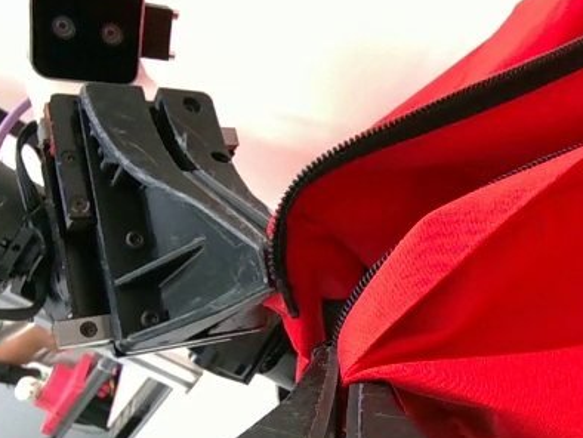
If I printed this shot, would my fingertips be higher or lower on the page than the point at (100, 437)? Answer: higher
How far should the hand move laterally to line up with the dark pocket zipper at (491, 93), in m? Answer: 0.035 m to the right
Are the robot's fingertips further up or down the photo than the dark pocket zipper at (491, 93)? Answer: down
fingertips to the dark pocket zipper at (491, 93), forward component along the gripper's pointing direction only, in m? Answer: ~0.045 m
